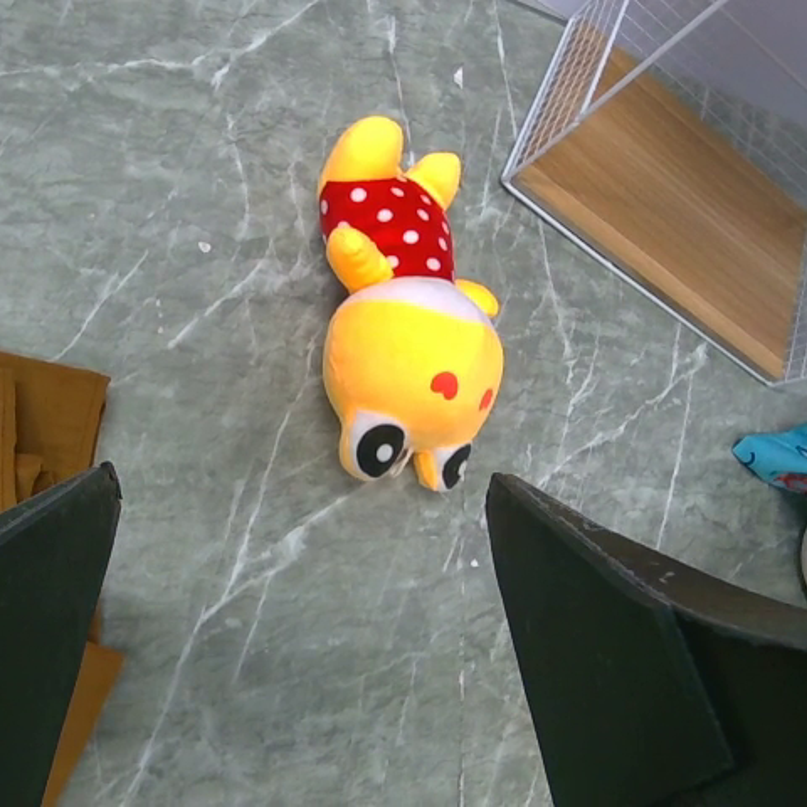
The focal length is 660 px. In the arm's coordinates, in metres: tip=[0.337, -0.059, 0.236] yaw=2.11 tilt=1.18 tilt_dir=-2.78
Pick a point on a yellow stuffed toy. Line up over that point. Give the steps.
Yellow stuffed toy: pixel (414, 357)
Going straight down, the gripper lands at: (154, 541)
Error right in the picture ≈ 0.106 m
Error up in the picture ≈ 0.090 m
Picture right, in the arm's axes = (cos(yaw), sin(yaw)) = (cos(2.11), sin(2.11)) = (-0.513, 0.858)
Picture up, in the arm's axes = (-sin(yaw), cos(yaw)) = (-0.858, -0.513)
Move = error right × picture right + error up × picture up = 0.106 × (-0.513, 0.858) + 0.090 × (-0.858, -0.513) = (-0.132, 0.045) m
New position = tip + move = (0.337, -0.059) + (-0.132, 0.045) = (0.205, -0.014) m
Distance to move = √((-0.132)² + 0.045²) = 0.139 m
Lined up before the move (within 0.02 m)? 0.139 ≥ 0.02, so no
